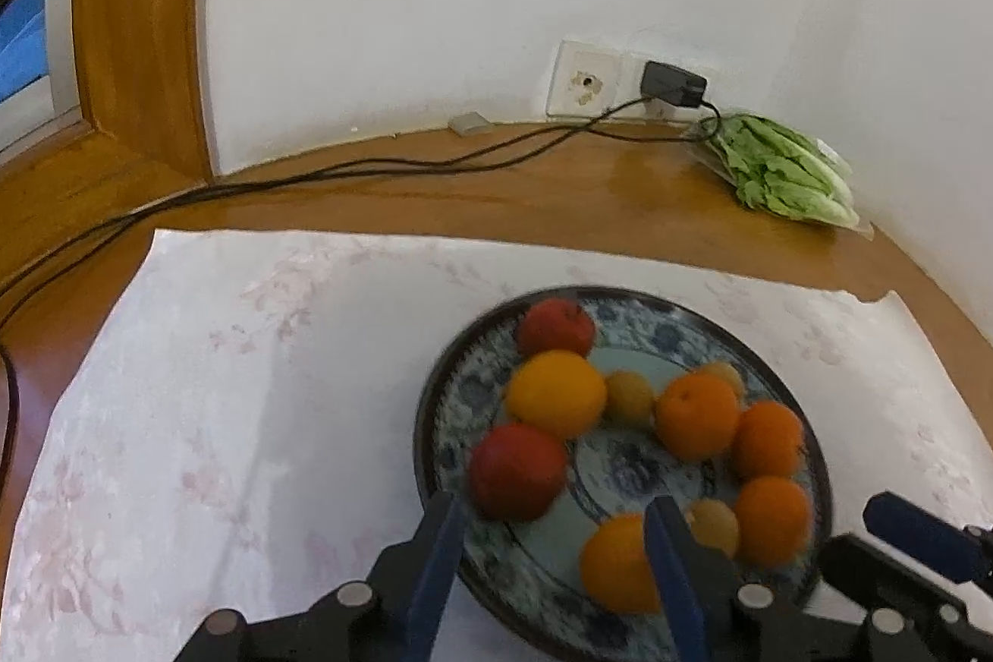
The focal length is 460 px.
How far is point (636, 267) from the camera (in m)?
0.287
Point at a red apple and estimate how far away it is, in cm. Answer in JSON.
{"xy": [554, 324], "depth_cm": 18.0}
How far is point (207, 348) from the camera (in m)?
0.175
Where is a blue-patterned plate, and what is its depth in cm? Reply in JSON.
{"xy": [521, 571], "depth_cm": 14.2}
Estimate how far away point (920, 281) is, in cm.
45.3
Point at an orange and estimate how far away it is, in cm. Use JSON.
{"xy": [554, 392], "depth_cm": 15.9}
